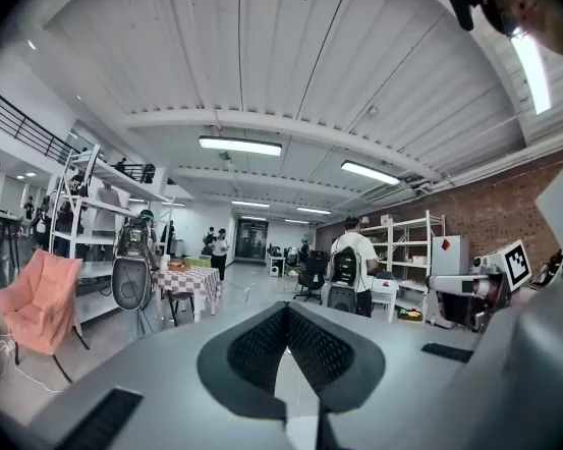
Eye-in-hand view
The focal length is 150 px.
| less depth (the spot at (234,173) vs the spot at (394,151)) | The spot at (394,151) |
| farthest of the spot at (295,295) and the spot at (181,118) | The spot at (295,295) |
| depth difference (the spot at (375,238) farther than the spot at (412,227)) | 0.97 meters |
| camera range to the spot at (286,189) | 4.49 meters |
